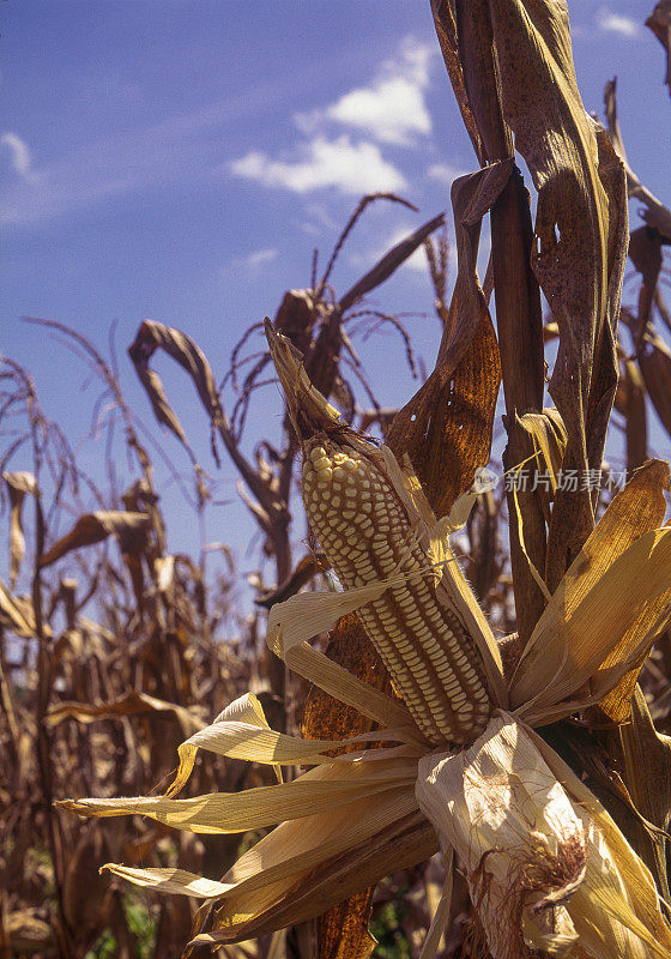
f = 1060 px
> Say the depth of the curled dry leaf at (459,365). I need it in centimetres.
The depth is 58.0 centimetres.
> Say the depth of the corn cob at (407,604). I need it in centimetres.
The depth is 51.1 centimetres.
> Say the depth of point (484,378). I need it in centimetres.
The depth is 58.2 centimetres.
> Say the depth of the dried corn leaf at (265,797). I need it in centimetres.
The depth is 51.2 centimetres.
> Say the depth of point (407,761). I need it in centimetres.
The depth is 53.9 centimetres.
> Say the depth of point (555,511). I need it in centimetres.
The depth is 54.9 centimetres.
